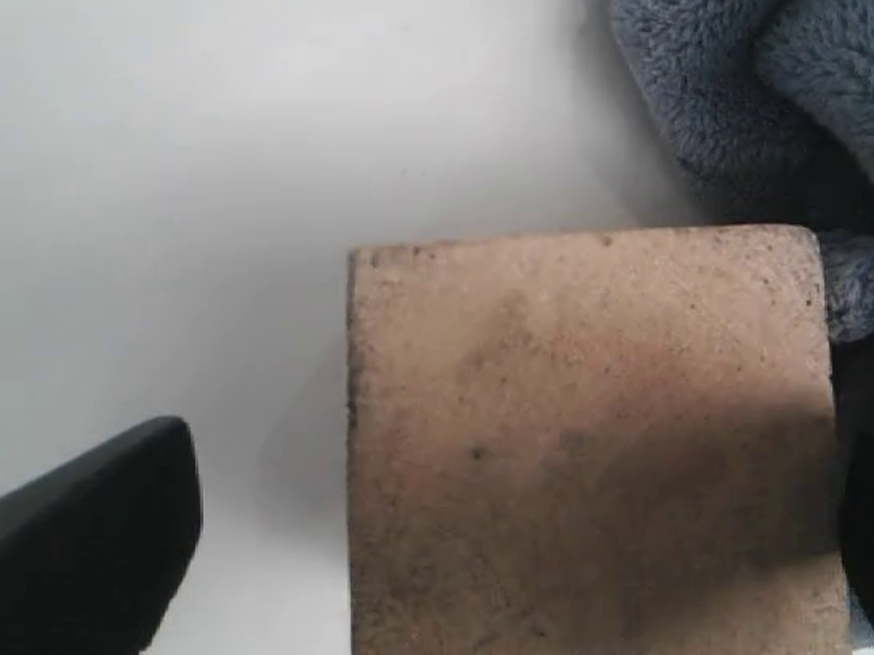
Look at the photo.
Please indicate whether the robot's gripper is to the left or right of the towel seen at column 833, row 92 in the image.
Left
Imagine someone sliding the wooden cube seen at column 594, row 457 over to the towel seen at column 833, row 92. Right or left, in the image?
Right
If the gripper has to get closer to the towel seen at column 833, row 92, which way should it move vertically in the image, down or up?
Up
